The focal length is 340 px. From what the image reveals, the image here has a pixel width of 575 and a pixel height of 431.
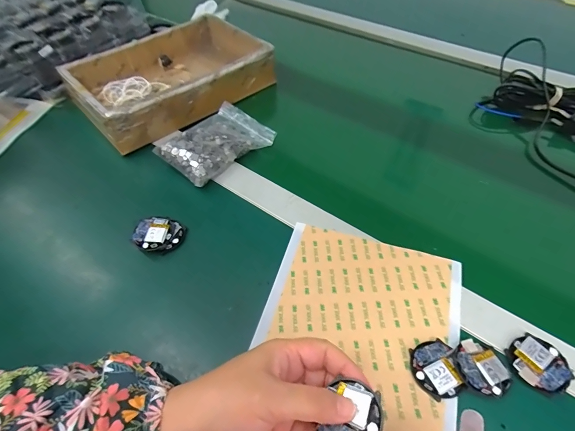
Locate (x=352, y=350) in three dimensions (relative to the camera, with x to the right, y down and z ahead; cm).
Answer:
(5.6, 11.8, 29.3)

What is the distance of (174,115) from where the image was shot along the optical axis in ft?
1.547

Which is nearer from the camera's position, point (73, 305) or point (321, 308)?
point (321, 308)

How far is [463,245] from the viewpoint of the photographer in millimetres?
886

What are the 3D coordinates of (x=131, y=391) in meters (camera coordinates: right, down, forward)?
(-0.098, 0.110, 0.205)

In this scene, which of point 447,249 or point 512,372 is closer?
point 512,372

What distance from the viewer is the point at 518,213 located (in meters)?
0.809

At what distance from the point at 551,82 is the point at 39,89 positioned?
793 millimetres

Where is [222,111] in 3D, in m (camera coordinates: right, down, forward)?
(-0.095, -0.151, 0.495)

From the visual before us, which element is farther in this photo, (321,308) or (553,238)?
(553,238)

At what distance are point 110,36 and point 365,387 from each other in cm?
73.4

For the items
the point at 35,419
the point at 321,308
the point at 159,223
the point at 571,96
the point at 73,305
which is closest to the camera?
the point at 35,419

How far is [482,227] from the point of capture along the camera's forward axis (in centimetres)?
86.1

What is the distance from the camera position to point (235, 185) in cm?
42.4

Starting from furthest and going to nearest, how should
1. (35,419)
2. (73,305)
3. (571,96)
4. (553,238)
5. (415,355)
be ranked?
(553,238), (571,96), (73,305), (415,355), (35,419)

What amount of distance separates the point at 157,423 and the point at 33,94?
0.598 meters

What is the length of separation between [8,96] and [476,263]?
1042mm

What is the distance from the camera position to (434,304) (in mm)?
318

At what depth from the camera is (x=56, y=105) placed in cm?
56.6

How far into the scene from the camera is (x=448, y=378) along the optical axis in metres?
0.271

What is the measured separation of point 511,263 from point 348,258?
66.5 centimetres

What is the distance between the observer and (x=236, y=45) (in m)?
0.595

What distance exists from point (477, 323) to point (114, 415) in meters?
0.296
